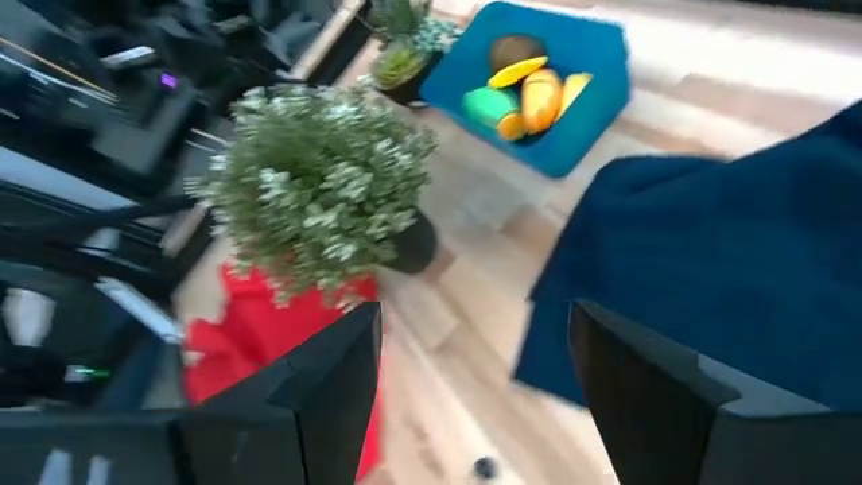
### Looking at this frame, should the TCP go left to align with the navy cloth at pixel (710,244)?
nope

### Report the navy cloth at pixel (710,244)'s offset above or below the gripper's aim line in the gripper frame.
down: 1.9 in

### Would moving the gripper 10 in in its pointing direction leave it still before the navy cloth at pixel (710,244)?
nope

